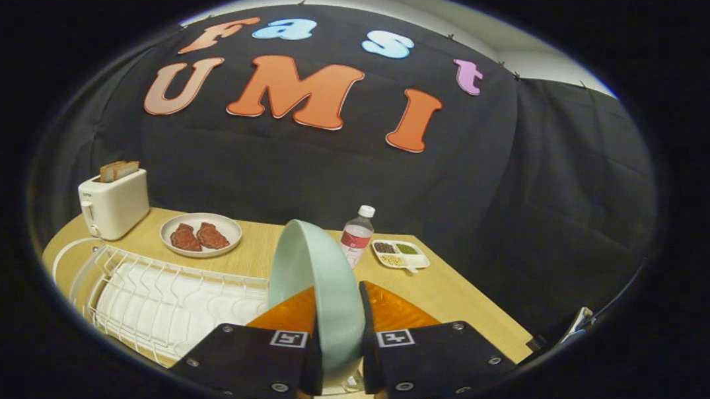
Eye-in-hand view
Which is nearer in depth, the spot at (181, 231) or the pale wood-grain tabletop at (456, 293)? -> Between the spot at (181, 231) and the pale wood-grain tabletop at (456, 293), the one more in the foreground is the spot at (181, 231).
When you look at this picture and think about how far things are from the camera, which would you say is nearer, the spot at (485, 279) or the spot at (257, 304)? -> The nearer to the camera, of the spot at (485, 279) and the spot at (257, 304), is the spot at (257, 304).
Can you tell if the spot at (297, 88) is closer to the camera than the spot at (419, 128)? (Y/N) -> Y
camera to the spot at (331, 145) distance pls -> The z-distance from the camera to the spot at (331, 145) is 619 millimeters.
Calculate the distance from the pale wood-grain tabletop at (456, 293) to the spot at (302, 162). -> Straight-line distance, the pale wood-grain tabletop at (456, 293) to the spot at (302, 162): 599 millimeters.
